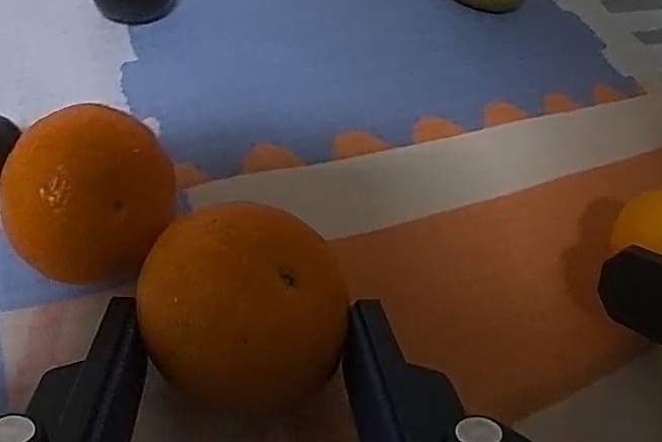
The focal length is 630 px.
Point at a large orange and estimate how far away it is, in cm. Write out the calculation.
Position in the image: (89, 184)
Opposite edges: (36, 269), (134, 118)
Apparent span = sqrt((134 - 36)^2 + (269 - 118)^2) = 180 px
Actual span ≈ 3.9 cm
Depth = focal length * actual span / apparent span = 630 * 3.9 / 180 = 13.7 cm
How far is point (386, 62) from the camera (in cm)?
21.1
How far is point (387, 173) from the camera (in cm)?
17.7
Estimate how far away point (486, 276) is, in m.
0.155
